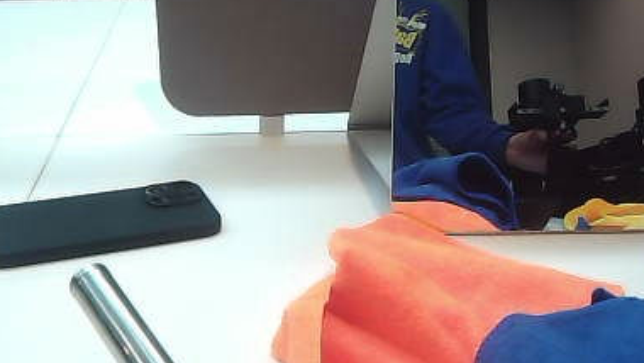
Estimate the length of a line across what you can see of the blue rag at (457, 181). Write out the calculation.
Real size: about 7.8 cm
Endpoints: (403, 166), (514, 197)
Size in pixels = sqrt((514 - 403)^2 + (197 - 166)^2) = 115 px
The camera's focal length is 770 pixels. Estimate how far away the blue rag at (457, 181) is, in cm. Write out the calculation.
Distance from the camera = focal length * real size / size in pixels = 770 * 7.8 / 115 = 52.2 cm
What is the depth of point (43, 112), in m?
0.80
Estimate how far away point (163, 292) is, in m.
0.47
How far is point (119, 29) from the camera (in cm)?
114.9
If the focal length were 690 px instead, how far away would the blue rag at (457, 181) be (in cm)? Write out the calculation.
Distance from the camera = focal length * real size / size in pixels = 690 * 7.8 / 115 = 46.8 cm
